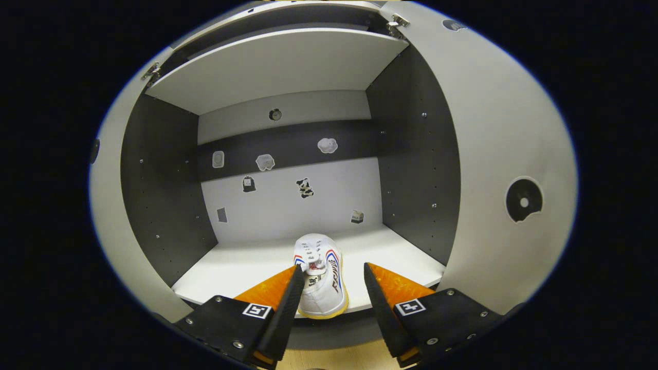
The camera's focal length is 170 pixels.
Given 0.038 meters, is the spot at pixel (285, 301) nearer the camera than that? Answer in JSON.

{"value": false}

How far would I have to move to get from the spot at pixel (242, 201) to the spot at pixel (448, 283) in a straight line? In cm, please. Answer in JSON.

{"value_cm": 46.7}

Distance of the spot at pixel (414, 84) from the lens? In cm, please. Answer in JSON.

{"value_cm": 19.2}

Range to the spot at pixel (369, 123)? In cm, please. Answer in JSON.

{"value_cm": 39.8}

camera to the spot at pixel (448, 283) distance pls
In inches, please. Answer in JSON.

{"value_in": 5.9}

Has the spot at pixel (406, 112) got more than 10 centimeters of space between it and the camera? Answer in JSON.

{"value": true}

